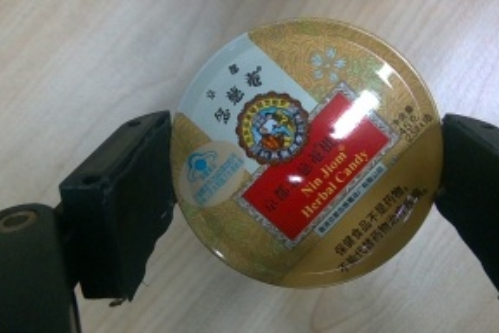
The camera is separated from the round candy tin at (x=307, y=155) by 8.7 cm.
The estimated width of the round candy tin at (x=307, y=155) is 6.5 cm.
